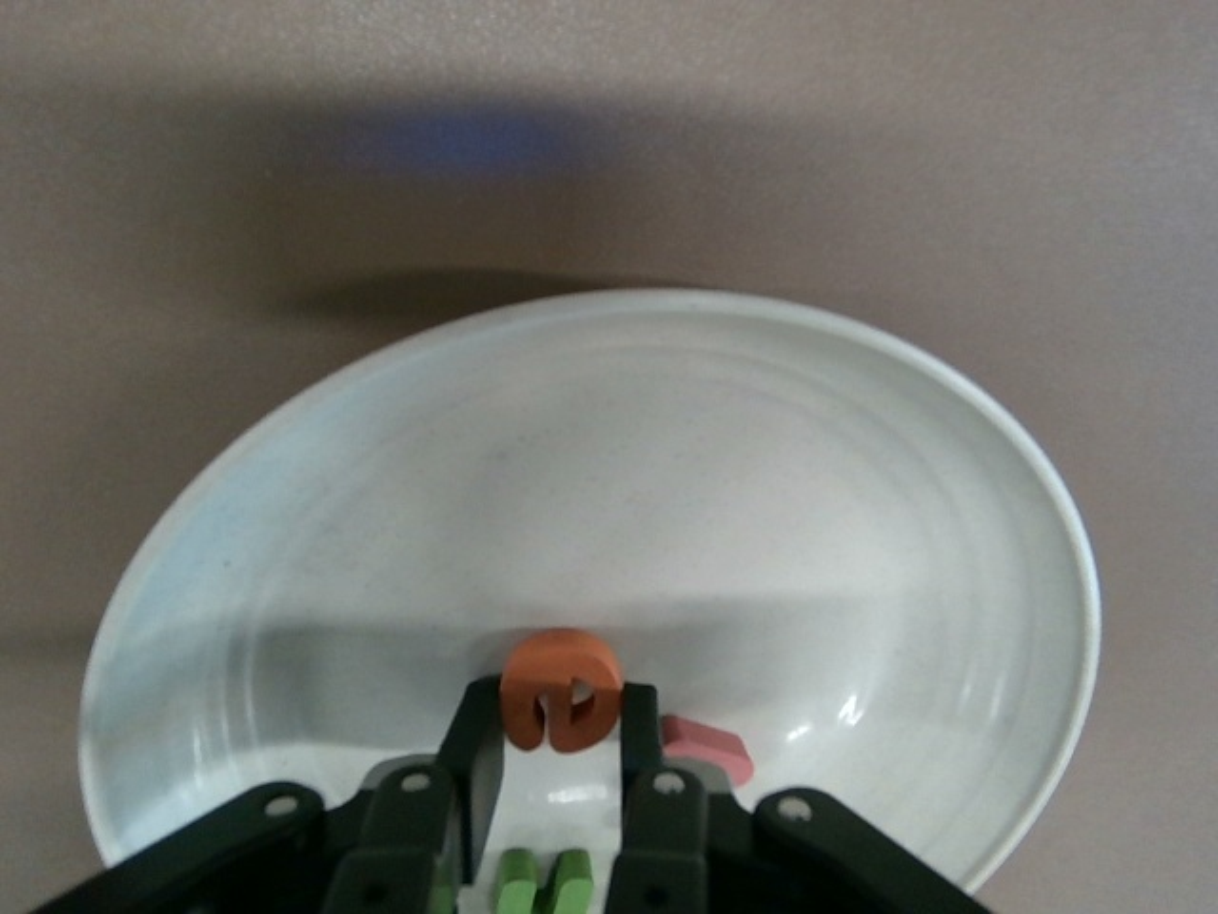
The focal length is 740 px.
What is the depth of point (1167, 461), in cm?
16.6
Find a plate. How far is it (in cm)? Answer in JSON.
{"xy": [809, 534], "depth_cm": 15.6}
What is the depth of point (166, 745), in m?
0.138
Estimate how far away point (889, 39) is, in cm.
12.1
